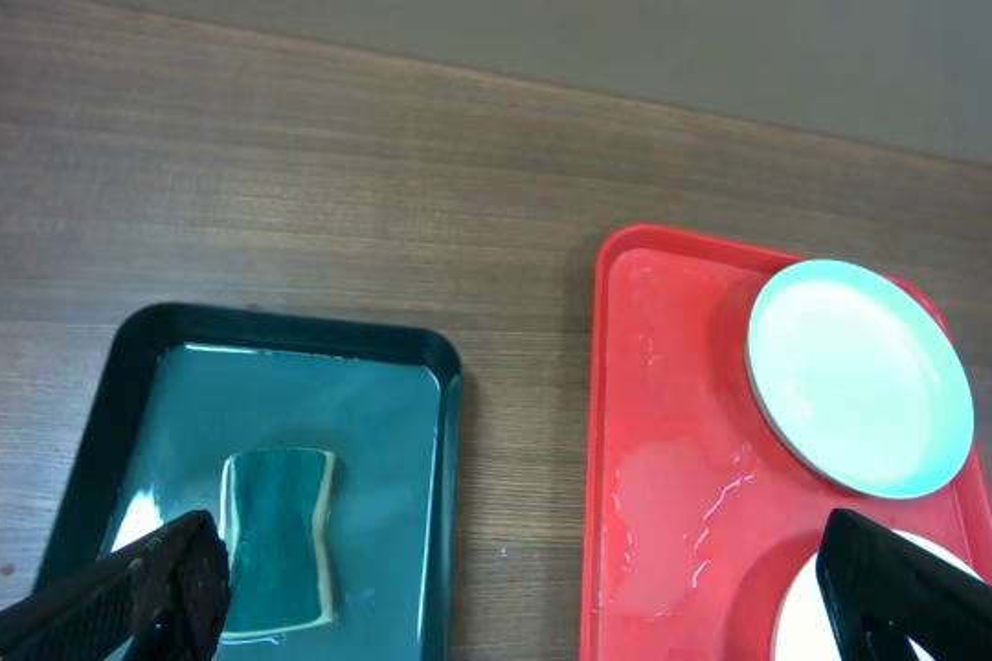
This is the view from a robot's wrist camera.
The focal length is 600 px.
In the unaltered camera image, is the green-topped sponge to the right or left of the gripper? left
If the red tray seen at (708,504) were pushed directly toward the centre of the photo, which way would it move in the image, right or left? left
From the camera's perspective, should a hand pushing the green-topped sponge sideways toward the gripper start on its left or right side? left
